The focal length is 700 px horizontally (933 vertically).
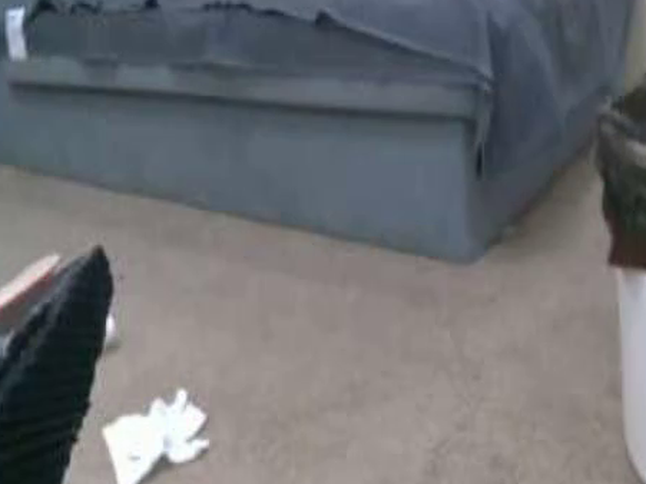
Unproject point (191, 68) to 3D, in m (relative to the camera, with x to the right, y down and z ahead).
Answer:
(-0.227, -0.226, 1.212)

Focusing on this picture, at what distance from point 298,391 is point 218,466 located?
5.04 inches

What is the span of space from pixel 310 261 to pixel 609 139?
609mm

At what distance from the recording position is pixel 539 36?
940 mm

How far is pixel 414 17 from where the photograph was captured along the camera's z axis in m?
0.930

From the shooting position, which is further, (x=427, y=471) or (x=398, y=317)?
(x=398, y=317)

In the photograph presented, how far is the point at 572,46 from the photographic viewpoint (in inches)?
43.95

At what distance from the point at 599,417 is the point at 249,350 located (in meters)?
0.417

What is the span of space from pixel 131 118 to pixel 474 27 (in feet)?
2.536

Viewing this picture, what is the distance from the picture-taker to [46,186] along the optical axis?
157.3 centimetres

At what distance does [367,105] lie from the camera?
1.018m

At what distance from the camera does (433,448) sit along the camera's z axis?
0.690 meters

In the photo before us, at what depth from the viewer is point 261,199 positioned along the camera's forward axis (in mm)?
1250

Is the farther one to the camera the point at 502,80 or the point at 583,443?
the point at 502,80

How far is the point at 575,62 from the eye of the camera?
44.78 inches

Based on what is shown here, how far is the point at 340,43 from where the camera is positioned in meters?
1.005

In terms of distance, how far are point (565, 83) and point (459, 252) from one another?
29.7 centimetres

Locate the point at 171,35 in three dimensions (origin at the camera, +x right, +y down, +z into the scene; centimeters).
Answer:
(-26.2, -26.9, 121.5)

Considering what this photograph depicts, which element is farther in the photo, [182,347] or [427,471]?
[182,347]

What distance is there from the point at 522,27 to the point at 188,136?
2.137ft

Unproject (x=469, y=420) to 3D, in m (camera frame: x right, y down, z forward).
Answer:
(0.150, 0.137, 0.716)
